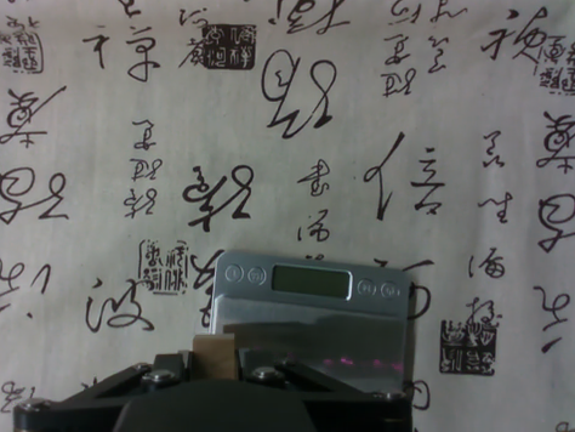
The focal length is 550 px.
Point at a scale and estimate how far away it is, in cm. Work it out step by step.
Position in the image: (318, 311)
Endpoints: (214, 311), (405, 333)
Size in the image = sqrt((405 - 214)^2 + (333 - 311)^2) = 192 px
Actual size ≈ 10.1 cm
Depth = focal length * actual size / size in the image = 550 * 10.1 / 192 = 28.9 cm
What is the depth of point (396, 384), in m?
0.29
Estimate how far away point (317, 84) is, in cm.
31.1
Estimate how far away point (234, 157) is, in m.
0.31
